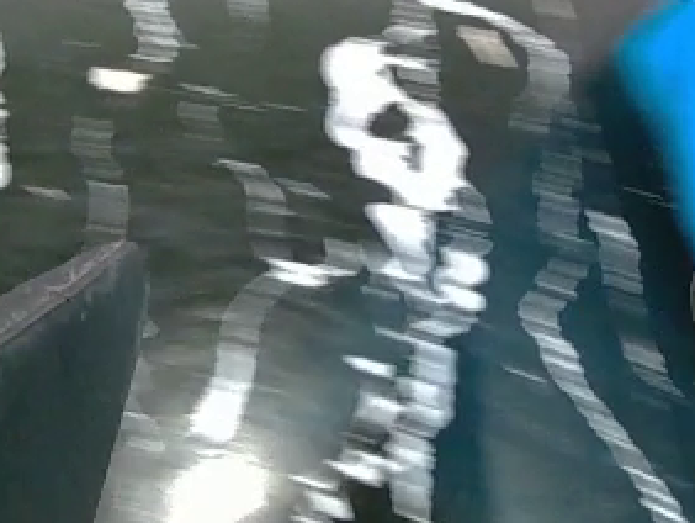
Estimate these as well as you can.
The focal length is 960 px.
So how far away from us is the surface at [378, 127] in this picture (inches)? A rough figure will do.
Around 9 inches.
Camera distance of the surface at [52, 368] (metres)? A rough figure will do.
Around 0.12 metres.
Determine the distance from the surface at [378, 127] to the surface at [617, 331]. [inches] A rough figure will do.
Around 3 inches.
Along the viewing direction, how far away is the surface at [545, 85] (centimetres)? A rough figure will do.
Around 24 centimetres.
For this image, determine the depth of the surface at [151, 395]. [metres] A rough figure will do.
Around 0.20 metres.
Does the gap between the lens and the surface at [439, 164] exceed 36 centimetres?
Nope.
